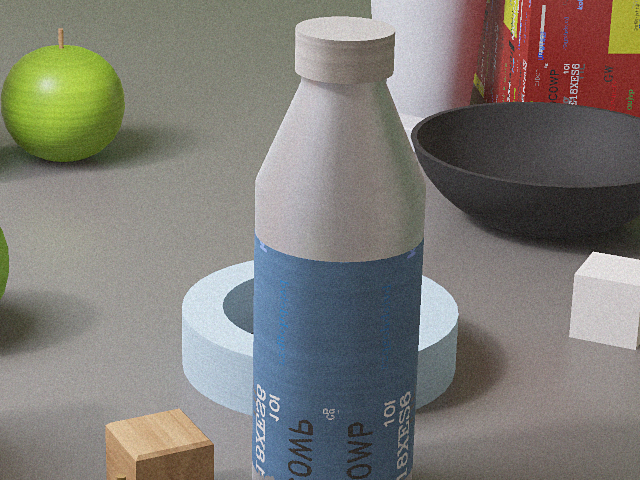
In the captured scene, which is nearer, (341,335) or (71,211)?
(341,335)

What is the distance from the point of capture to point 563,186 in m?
0.746

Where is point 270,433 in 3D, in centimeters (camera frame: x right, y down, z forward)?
(-1.6, 6.2, 53.4)

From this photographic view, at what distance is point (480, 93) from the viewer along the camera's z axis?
1019 millimetres

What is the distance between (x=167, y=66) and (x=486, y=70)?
0.206m

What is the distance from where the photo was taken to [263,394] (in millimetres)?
533

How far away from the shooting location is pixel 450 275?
0.748 metres

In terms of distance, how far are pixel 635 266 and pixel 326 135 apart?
0.233 meters

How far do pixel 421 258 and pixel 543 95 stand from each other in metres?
0.388

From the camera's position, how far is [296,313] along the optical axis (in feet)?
1.680

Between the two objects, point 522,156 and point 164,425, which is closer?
point 164,425

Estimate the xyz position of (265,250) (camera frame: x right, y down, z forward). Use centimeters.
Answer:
(-1.7, 0.3, 51.5)

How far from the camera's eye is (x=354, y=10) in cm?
121.6

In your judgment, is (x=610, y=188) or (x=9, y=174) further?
(x=9, y=174)

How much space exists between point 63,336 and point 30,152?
216 mm

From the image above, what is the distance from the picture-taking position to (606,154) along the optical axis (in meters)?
0.852

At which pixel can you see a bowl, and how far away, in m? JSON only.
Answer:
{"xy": [535, 157], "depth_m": 0.862}

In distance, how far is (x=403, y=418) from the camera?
0.534 metres
